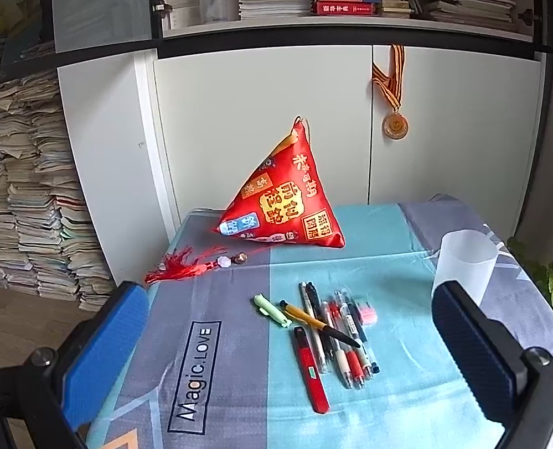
- distance camera to the point at (444,329): 9.9 centimetres.
- the point at (314,185) depth estimate: 52.0 centimetres.
- distance from camera to the point at (202,248): 56.9 centimetres.
- camera proximity the point at (404,82) vs the point at (127,254): The point at (404,82).
